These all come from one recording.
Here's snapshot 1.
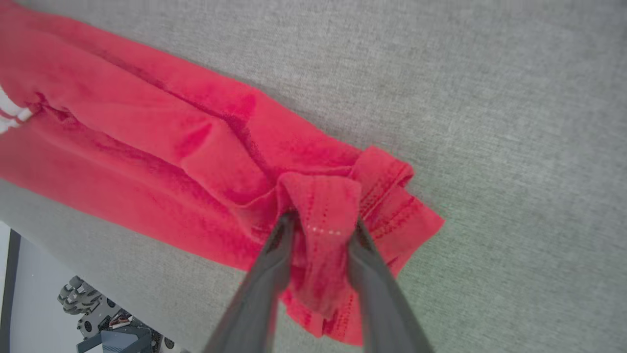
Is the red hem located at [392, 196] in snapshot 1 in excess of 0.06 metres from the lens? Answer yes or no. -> Yes
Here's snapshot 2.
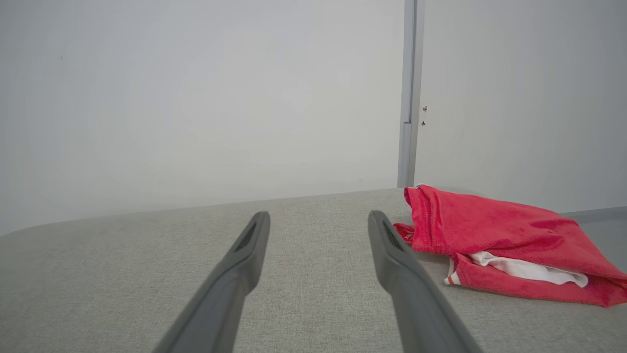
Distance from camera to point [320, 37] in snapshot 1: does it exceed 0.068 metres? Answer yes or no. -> Yes
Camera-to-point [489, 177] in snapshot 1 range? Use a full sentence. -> From the lens, point [489, 177] in snapshot 1 is about 0.108 metres away.
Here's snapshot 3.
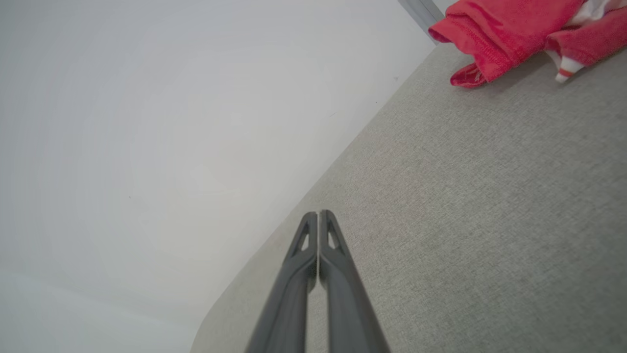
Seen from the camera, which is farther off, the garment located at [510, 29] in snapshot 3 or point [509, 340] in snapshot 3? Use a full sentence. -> Of the garment located at [510, 29] in snapshot 3 and point [509, 340] in snapshot 3, the more distant from the viewpoint is the garment located at [510, 29] in snapshot 3.
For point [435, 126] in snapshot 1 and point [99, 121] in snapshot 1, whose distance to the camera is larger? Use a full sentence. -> Checking point [435, 126] in snapshot 1 against point [99, 121] in snapshot 1, the farther from the camera turns out to be point [99, 121] in snapshot 1.
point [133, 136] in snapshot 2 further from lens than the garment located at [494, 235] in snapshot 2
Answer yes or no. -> Yes
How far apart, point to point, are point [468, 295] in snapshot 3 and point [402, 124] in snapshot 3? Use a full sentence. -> The Euclidean distance from point [468, 295] in snapshot 3 to point [402, 124] in snapshot 3 measures 0.212 metres.
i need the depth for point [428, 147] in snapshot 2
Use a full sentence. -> Point [428, 147] in snapshot 2 has a depth from the camera of 0.665 metres.
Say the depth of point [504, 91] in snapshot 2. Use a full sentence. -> Point [504, 91] in snapshot 2 is at a depth of 0.618 metres.
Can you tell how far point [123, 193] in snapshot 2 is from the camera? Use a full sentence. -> Point [123, 193] in snapshot 2 has a depth from the camera of 0.657 metres.
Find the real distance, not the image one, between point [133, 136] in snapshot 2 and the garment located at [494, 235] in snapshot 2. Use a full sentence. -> The distance from point [133, 136] in snapshot 2 to the garment located at [494, 235] in snapshot 2 is 0.759 metres.
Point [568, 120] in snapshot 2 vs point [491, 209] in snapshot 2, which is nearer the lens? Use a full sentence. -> Of point [568, 120] in snapshot 2 and point [491, 209] in snapshot 2, the one in front from the camera's view is point [491, 209] in snapshot 2.
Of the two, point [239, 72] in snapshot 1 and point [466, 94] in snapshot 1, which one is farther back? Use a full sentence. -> Between point [239, 72] in snapshot 1 and point [466, 94] in snapshot 1, the object deeper in the scene is point [239, 72] in snapshot 1.
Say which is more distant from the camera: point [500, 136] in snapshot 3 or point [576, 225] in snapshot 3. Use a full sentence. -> Of point [500, 136] in snapshot 3 and point [576, 225] in snapshot 3, the camera is farther from point [500, 136] in snapshot 3.
